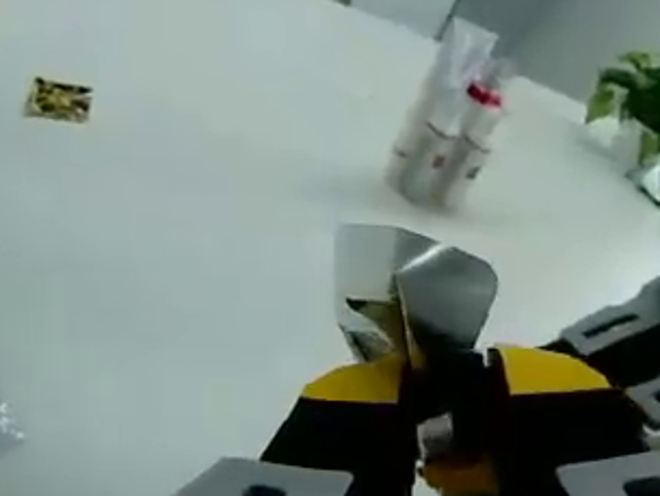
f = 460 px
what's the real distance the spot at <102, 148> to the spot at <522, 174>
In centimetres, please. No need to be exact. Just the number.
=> 58
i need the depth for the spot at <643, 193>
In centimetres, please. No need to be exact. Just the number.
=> 87
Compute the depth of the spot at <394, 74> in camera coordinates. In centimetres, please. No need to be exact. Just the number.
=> 78
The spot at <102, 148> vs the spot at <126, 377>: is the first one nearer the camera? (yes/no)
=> No.
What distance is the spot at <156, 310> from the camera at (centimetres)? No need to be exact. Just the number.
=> 26
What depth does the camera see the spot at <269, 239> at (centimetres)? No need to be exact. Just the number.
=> 35
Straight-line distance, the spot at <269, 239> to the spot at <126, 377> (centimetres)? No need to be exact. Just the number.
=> 16
